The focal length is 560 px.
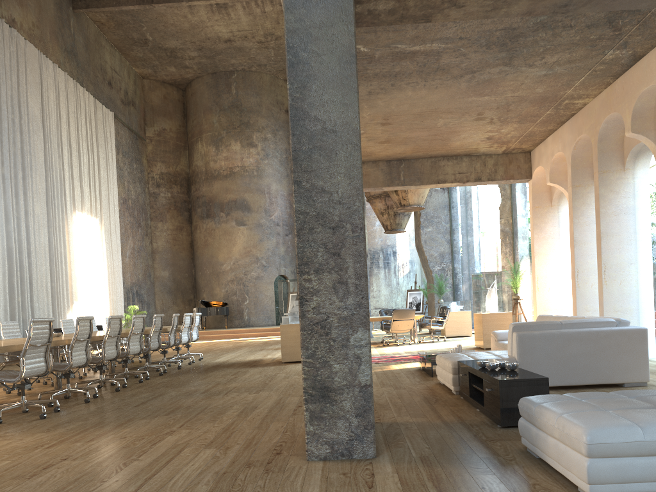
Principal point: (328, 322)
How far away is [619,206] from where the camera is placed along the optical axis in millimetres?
8253

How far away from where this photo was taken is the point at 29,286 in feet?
48.7

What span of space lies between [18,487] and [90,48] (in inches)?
809

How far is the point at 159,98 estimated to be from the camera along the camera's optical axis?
2531 cm

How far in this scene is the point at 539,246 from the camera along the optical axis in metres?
11.2

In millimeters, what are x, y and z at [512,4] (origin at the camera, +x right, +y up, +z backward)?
(1440, 2473, -4387)

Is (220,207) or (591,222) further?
(220,207)

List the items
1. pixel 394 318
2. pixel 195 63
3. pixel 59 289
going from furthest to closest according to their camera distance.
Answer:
pixel 195 63, pixel 59 289, pixel 394 318

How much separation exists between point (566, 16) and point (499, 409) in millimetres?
4280

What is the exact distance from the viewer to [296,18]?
354cm

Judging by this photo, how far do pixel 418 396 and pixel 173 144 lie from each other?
23205 mm

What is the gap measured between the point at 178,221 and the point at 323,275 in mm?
23705

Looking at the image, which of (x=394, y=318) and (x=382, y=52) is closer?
(x=382, y=52)

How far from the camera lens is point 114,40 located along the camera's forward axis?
21393 mm

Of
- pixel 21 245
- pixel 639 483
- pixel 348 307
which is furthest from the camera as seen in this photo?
pixel 21 245

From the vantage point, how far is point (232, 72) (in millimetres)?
24566

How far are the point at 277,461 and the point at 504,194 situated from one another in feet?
44.5

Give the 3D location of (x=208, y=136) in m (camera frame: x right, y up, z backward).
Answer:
(-5.29, 8.23, -24.91)

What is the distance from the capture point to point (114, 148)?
2099 cm

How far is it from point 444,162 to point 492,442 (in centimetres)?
840

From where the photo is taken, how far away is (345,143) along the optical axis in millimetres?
3543

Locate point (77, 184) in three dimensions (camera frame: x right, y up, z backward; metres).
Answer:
(-7.95, 4.38, -17.89)
